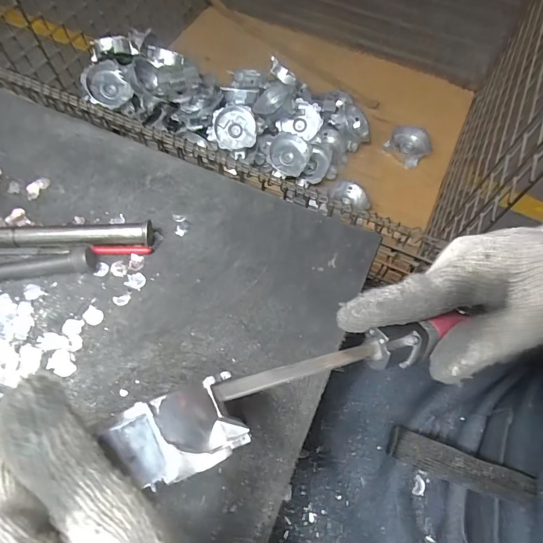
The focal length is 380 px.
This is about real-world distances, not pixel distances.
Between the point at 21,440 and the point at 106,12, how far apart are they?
4.741 ft

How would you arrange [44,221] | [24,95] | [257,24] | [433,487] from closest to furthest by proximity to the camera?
[433,487] < [44,221] < [24,95] < [257,24]

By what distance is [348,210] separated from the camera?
0.745 meters

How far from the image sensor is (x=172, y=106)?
1.161 meters

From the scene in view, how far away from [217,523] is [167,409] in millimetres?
139

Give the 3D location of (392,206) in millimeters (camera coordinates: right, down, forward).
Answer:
(396, -212, 1251)

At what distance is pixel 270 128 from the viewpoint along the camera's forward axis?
122.5 centimetres

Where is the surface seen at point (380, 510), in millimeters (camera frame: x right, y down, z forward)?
(88, 194, 310)

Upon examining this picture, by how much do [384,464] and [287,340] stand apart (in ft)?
0.440

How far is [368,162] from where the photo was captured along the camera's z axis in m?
1.233

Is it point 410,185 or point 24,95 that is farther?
point 410,185

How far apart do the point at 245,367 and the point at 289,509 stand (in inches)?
5.59

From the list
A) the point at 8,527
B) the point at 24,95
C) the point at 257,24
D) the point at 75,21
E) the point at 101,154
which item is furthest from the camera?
the point at 257,24

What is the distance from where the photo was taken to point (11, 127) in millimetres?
451

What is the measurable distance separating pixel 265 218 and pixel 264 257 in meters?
0.045

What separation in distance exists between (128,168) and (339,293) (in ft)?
0.887

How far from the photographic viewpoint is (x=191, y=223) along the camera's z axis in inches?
15.70

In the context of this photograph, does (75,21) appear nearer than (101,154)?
No

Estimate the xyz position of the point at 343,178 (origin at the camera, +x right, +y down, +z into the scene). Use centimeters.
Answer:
(22.9, -29.5, 120.7)

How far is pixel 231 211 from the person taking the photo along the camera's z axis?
403mm

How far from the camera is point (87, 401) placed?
1.048 ft

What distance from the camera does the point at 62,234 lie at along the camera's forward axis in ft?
1.210

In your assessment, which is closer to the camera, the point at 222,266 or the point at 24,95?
the point at 222,266
